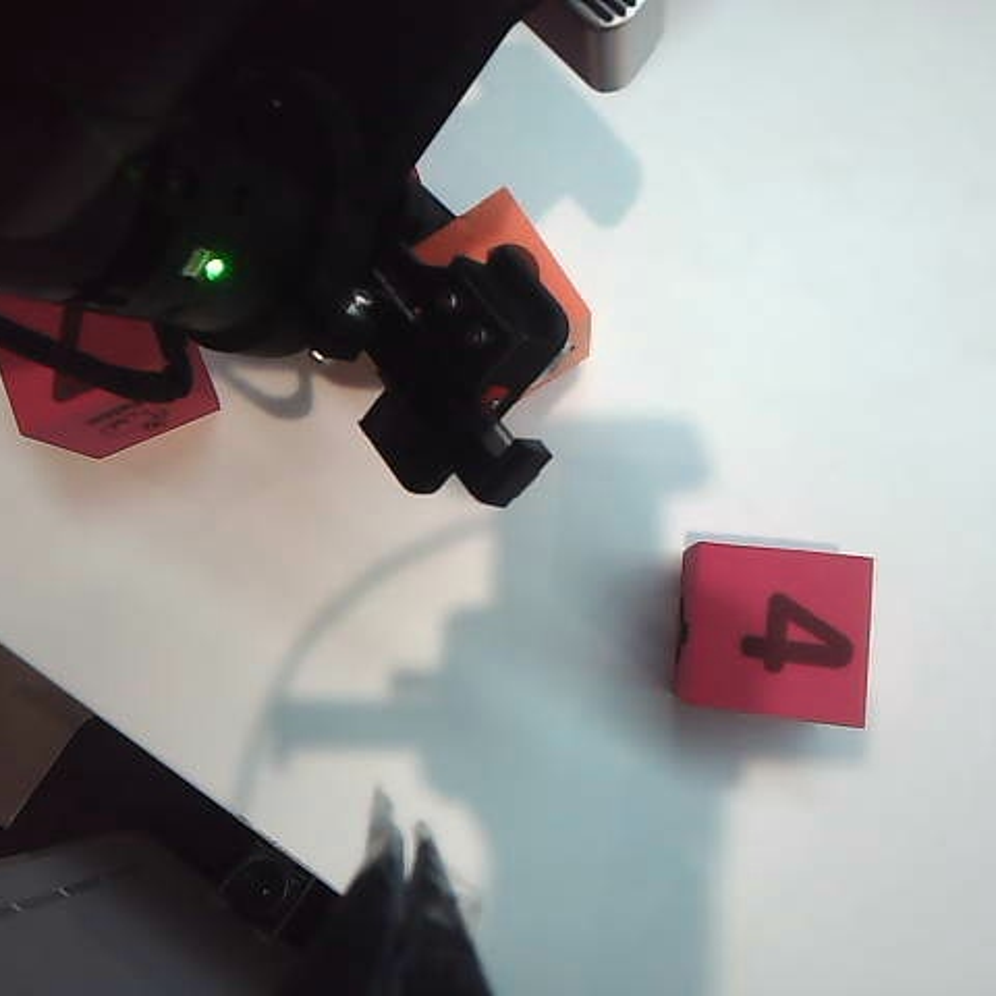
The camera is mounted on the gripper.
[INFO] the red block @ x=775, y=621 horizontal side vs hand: Right
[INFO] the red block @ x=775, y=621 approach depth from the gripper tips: 16 cm
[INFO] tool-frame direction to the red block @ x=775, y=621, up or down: Down
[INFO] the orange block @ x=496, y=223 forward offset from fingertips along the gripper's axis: 24 cm
